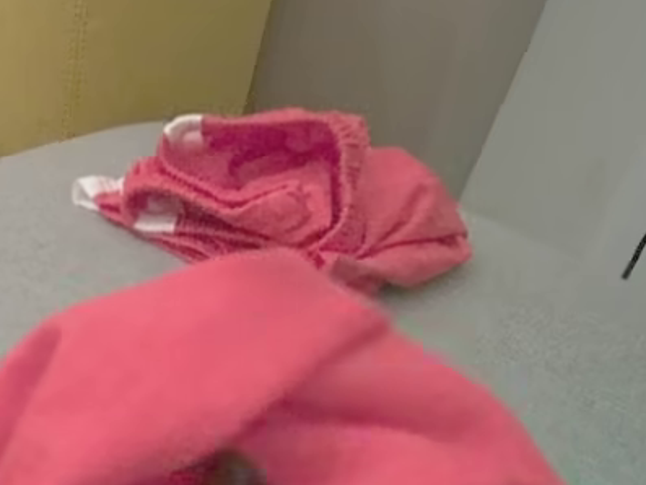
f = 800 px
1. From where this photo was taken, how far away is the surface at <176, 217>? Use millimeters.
I'd estimate 386 millimeters.
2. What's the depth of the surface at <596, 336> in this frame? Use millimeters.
Approximately 456 millimeters.
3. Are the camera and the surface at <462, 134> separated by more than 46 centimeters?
Yes.
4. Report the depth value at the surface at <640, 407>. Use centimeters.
It's about 40.5 centimeters away.
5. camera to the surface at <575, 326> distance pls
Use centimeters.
The camera is 46.0 centimeters from the surface at <575, 326>.
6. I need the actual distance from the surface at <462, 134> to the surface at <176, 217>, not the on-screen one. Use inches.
Roughly 24.8 inches.
